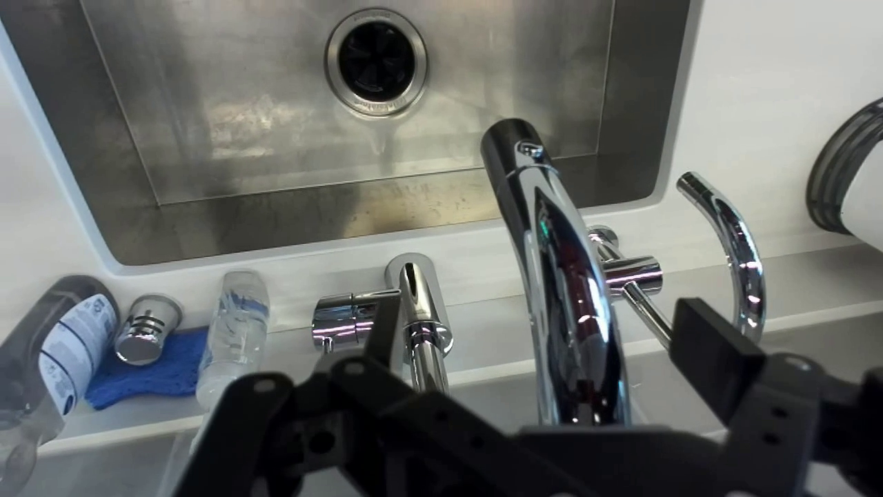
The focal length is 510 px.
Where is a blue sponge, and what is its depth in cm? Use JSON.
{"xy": [155, 366], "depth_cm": 46.6}
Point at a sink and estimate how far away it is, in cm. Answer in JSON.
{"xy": [241, 139], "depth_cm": 60.3}
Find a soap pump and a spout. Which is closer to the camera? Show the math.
Soap pump: pixel (238, 318), depth ≈ 45.7 cm
Spout: pixel (569, 290), depth ≈ 17.2 cm
Depths: 17.2 < 45.7
Answer: spout
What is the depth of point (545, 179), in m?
0.197
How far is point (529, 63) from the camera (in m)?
0.621
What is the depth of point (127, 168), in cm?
56.1
